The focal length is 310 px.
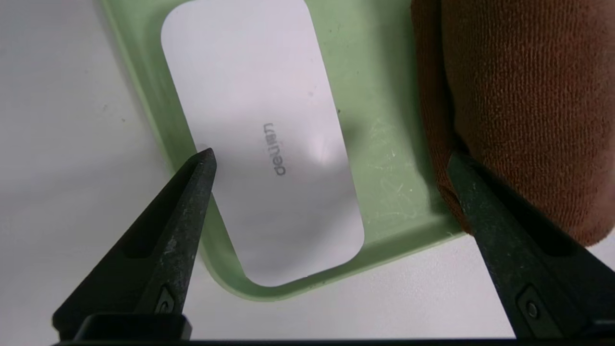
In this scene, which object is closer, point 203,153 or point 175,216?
point 175,216

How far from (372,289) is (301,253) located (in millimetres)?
68

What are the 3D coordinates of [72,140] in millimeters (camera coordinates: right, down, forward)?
(-107, -14, 141)

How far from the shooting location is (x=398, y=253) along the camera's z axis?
0.575 ft

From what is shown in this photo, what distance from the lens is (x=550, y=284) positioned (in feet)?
0.22

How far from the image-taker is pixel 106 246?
15.4 cm

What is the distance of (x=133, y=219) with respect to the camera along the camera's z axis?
0.15m

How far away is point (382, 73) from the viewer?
15.9cm

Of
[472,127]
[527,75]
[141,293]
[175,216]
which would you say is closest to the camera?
[141,293]

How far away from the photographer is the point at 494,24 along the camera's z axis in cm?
10.8

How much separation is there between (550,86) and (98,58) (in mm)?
183

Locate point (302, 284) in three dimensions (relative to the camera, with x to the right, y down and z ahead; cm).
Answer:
(-0.1, 6.2, 17.0)

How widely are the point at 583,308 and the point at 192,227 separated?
96 mm

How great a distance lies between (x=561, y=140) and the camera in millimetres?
117

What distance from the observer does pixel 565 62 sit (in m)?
0.11

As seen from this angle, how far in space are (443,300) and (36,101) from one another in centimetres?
24.4

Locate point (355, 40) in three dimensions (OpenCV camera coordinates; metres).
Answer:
(0.025, -0.065, 0.153)

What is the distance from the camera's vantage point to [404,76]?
6.36 inches

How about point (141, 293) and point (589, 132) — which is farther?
point (589, 132)

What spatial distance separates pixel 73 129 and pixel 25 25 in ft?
0.15

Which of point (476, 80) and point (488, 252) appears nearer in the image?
point (488, 252)

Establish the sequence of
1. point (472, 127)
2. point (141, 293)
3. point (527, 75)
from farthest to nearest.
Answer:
point (472, 127) → point (527, 75) → point (141, 293)

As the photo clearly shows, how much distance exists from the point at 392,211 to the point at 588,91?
0.325ft
